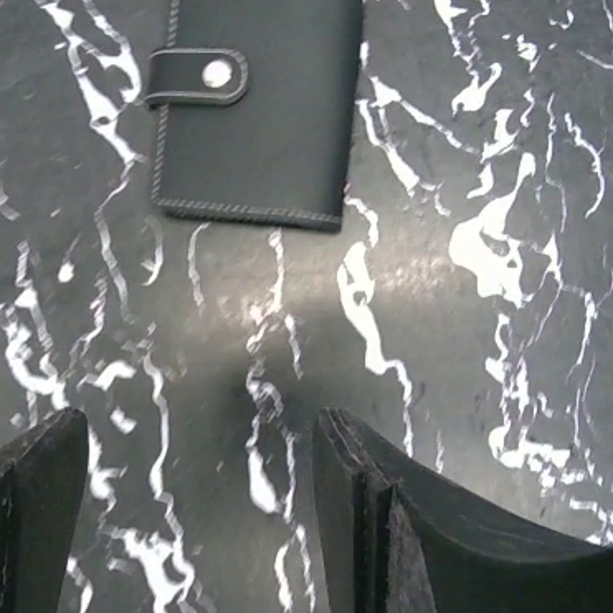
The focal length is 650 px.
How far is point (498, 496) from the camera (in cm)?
26.0
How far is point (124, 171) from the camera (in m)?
0.273
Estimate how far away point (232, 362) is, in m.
0.271
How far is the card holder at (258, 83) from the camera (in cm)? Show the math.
Physical size ≈ 8.1 cm
Opposite edges: (147, 67), (356, 91)
Size in pixels = √((356 − 147)² + (91 − 67)²) = 210 px
Depth = focal length × physical size ÷ size in pixels = 650 × 8.1 ÷ 210 = 25.1 cm
